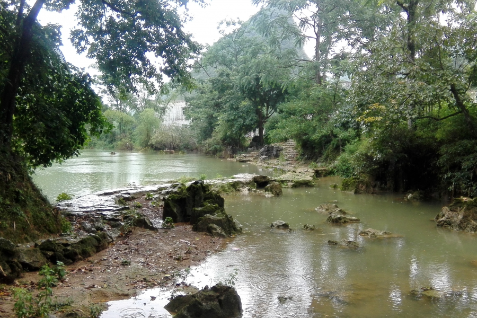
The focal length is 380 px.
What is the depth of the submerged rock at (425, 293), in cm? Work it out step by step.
Endpoints: (409, 292), (441, 295)
Physical span: about 38.6 cm
Apparent span = sqrt((441 - 409)^2 + (295 - 292)^2) = 32 px
Distance from the camera = focal length * physical span / apparent span = 380 * 38.6 / 32 = 458.4 cm
